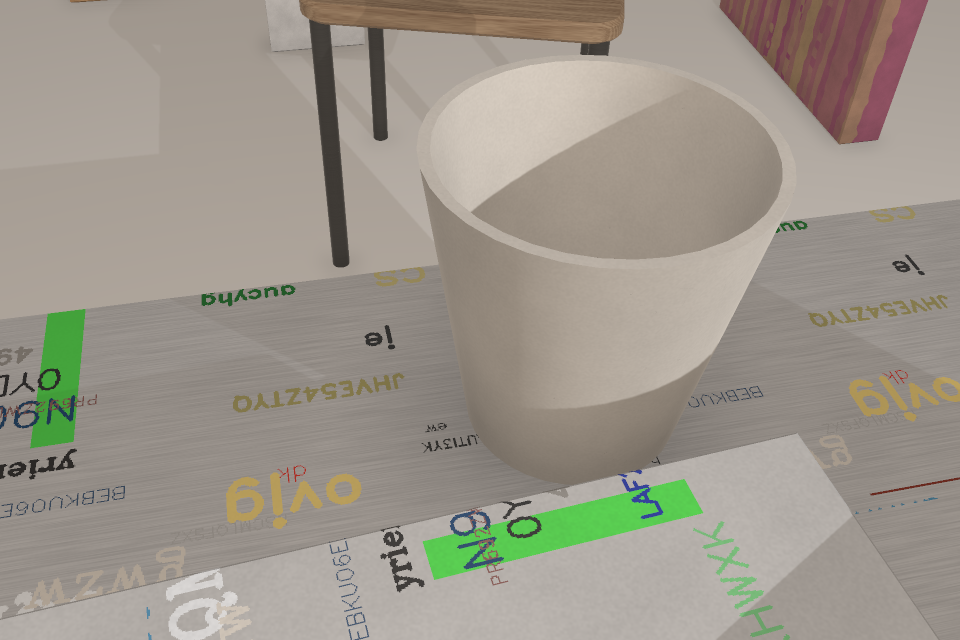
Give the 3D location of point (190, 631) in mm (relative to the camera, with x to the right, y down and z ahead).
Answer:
(-45, 48, 152)

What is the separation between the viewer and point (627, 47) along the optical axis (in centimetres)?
219.0

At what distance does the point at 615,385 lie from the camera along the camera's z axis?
0.223 m

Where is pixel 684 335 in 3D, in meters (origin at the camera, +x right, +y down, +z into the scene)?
(0.045, 0.003, 0.215)

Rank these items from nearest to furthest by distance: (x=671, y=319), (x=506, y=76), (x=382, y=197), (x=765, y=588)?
(x=765, y=588), (x=671, y=319), (x=506, y=76), (x=382, y=197)

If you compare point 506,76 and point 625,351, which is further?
point 506,76

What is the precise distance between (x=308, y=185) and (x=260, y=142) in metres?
0.174

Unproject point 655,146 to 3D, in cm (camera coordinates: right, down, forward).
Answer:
(4.6, -4.6, 25.9)

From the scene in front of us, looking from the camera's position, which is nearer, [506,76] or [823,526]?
[823,526]

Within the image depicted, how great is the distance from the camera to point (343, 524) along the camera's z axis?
24.9 centimetres

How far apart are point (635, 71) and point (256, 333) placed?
0.445 feet

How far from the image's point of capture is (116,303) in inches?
60.53

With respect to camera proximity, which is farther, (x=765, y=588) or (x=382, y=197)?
(x=382, y=197)

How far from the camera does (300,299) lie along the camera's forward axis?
0.310 m

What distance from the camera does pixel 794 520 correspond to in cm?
17.0

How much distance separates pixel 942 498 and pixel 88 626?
0.698ft

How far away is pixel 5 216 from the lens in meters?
1.689

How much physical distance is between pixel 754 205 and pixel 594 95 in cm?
5.3

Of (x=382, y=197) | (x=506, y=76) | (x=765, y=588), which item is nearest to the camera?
(x=765, y=588)

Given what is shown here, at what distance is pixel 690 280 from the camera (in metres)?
0.198

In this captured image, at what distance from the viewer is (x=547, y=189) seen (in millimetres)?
271

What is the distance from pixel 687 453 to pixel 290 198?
5.093 ft

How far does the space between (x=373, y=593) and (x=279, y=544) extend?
0.093 m
